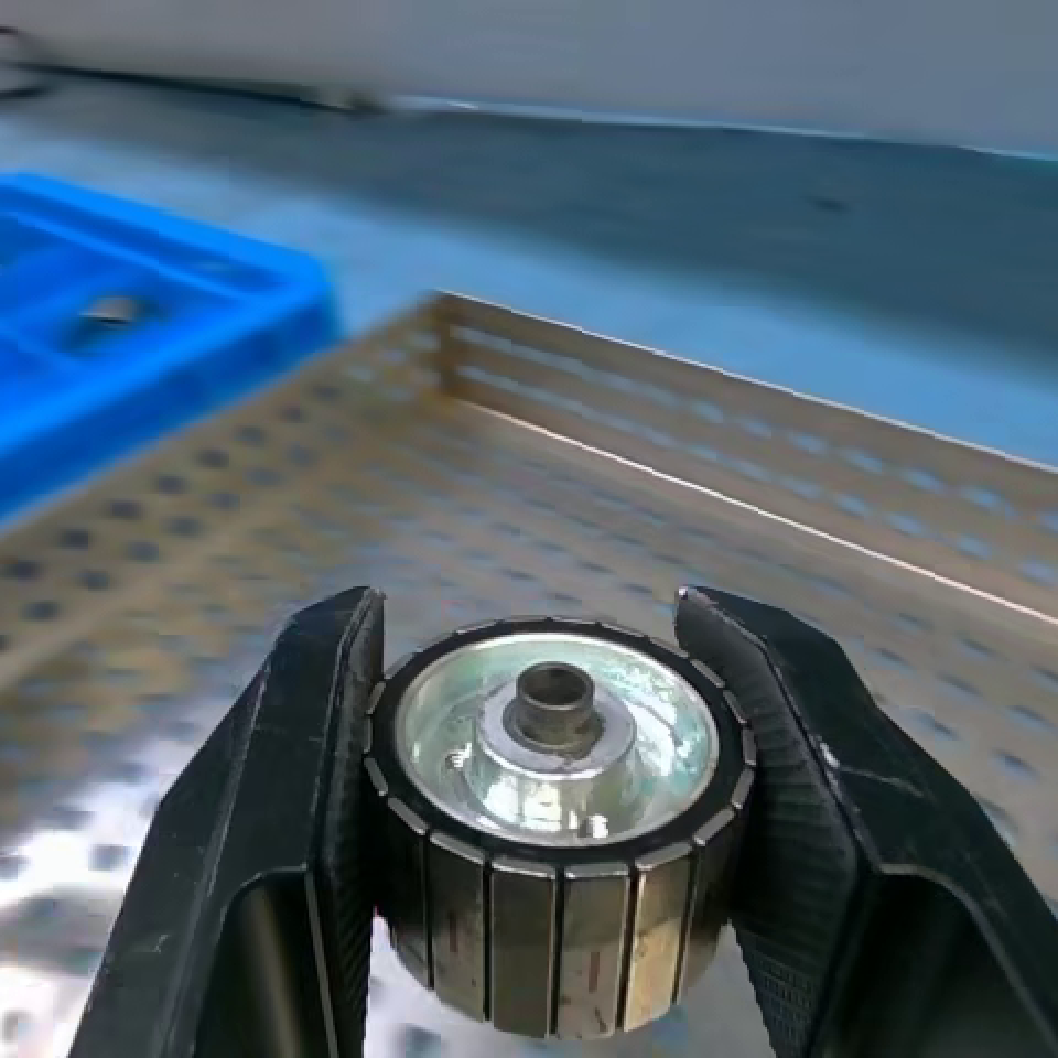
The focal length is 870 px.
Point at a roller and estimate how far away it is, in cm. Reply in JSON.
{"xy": [545, 849], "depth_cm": 6.6}
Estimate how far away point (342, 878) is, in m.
0.06
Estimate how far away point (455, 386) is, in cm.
30.5
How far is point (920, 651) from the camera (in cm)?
20.0
